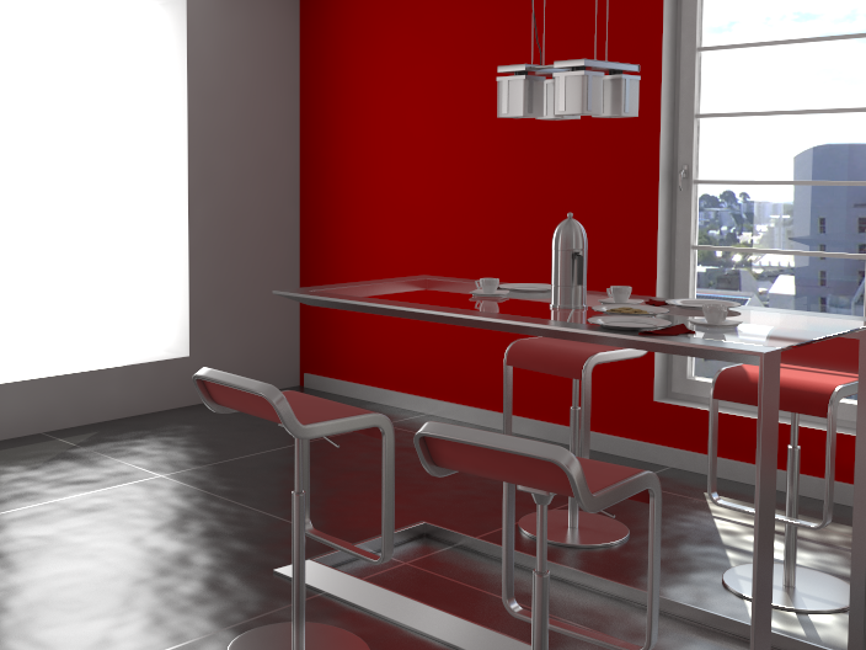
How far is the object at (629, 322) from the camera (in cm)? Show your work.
Edge pixels: (588, 321), (671, 324)
Actual size ~ 22.0 cm
Size in the image = sqrt((671 - 588)**2 + (324 - 321)**2) = 83 px
Focal length ~ 1090 px
Distance = focal length * actual size / size in the image = 1090 * 22.0 / 83 = 288.9 cm
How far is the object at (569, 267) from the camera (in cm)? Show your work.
Edge pixels: (569, 212), (568, 309)
Actual size ~ 29.4 cm
Size in the image = sqrt((569 - 568)**2 + (309 - 212)**2) = 97 px
Distance = focal length * actual size / size in the image = 1090 * 29.4 / 97 = 330.4 cm
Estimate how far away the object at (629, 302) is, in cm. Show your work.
Edge pixels: (600, 305), (642, 300)
Actual size ~ 13.2 cm
Size in the image = sqrt((642 - 600)**2 + (305 - 300)**2) = 42 px
Distance = focal length * actual size / size in the image = 1090 * 13.2 / 42 = 342.6 cm
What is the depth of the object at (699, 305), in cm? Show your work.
Edge pixels: (666, 302), (742, 304)
Actual size ~ 23.1 cm
Size in the image = sqrt((742 - 666)**2 + (304 - 302)**2) = 76 px
Distance = focal length * actual size / size in the image = 1090 * 23.1 / 76 = 331.3 cm
